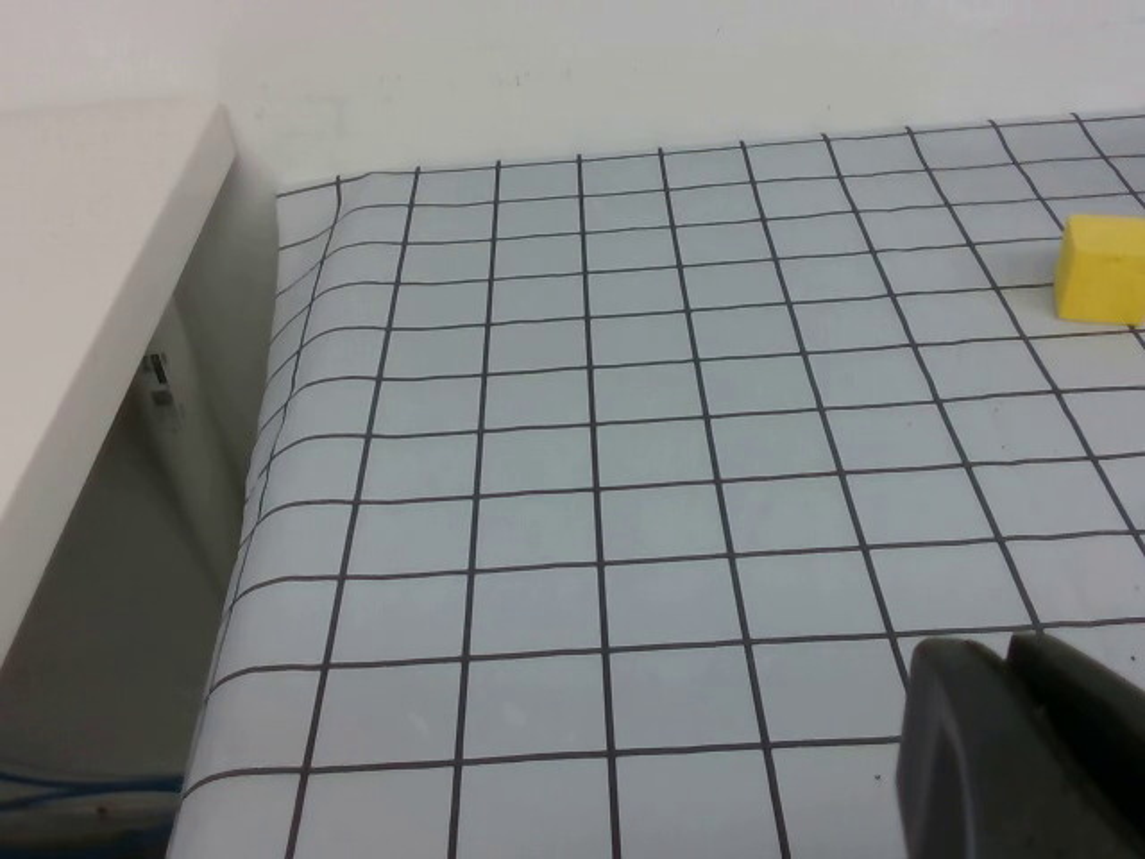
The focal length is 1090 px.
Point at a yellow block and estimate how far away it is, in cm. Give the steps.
Location: (1097, 267)
Endpoints: (1099, 215), (1099, 323)
Span in pixels = 323 - 215 = 108 px
True span ≈ 5.3 cm
Depth = focal length · true span / span in pixels = 1090 · 5.3 / 108 = 53.5 cm
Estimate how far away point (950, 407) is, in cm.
49.6
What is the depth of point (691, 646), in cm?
39.6
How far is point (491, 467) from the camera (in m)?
0.477
